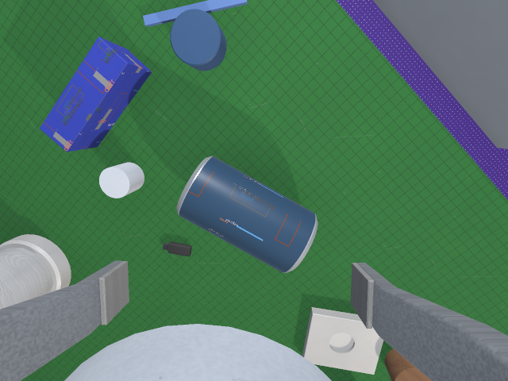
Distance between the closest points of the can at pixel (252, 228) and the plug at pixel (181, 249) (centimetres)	5.0 centimeters
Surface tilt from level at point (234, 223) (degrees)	3 deg
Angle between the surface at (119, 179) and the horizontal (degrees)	0 deg
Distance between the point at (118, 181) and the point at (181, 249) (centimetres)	10.1 centimeters
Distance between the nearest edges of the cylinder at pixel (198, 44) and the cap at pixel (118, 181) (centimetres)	11.9 centimeters
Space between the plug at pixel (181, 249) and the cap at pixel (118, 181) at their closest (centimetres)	6.7 centimeters
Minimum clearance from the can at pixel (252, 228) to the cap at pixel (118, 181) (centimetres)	5.5 centimeters
